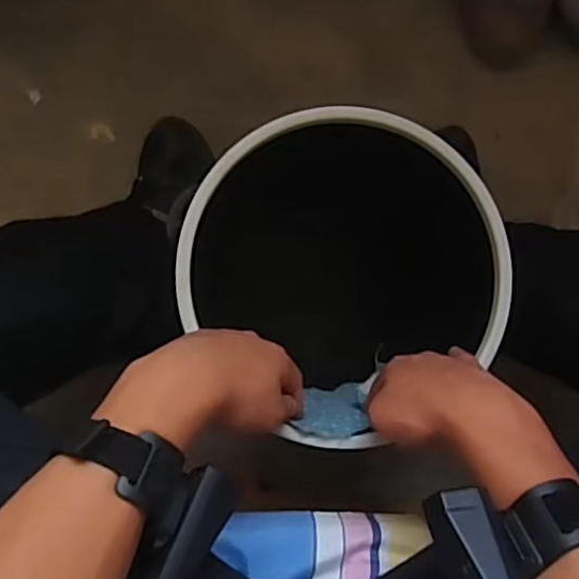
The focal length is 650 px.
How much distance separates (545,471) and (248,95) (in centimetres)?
63.8

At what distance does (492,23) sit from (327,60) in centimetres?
21.9

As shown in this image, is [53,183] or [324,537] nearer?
[324,537]

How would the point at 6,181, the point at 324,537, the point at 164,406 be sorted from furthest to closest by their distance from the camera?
the point at 6,181
the point at 324,537
the point at 164,406

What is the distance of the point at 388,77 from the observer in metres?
0.856

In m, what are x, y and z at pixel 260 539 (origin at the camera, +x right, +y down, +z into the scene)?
(-0.021, 0.182, 0.483)

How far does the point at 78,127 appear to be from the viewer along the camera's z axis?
805 mm

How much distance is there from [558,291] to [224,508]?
358 mm

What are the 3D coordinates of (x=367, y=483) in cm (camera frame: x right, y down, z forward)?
(9.2, 22.5, 76.4)

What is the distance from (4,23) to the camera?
0.785 meters

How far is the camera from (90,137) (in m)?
0.804

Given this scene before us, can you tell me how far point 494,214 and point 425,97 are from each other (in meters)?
0.390

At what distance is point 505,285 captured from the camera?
1.700 ft

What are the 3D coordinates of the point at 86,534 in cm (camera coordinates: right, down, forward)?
(-9.4, 11.4, 31.4)

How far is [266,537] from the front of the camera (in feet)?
1.592

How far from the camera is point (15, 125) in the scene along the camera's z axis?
0.790 meters

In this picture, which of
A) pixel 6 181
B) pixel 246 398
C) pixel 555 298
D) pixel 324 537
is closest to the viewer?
pixel 246 398

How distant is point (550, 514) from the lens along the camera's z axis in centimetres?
33.6

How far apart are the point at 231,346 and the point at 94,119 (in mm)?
508

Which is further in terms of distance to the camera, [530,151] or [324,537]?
[530,151]

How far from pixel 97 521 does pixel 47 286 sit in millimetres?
290

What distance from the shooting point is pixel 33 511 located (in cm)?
31.7

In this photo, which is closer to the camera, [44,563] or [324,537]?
[44,563]
